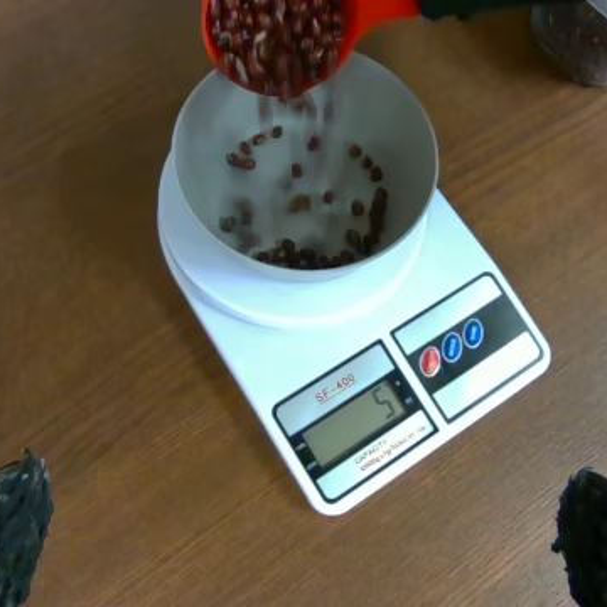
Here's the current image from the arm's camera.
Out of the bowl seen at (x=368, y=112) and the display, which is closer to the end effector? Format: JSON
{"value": "display"}
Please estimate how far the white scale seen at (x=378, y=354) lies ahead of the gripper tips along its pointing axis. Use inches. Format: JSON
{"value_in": 6.8}
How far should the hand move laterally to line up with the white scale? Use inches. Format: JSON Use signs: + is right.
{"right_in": 1.3}
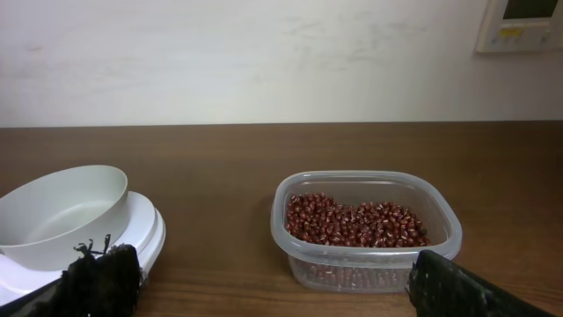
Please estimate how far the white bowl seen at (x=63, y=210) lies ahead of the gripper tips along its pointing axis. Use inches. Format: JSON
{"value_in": 7.5}
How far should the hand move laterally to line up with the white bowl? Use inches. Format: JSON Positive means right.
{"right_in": -9.5}
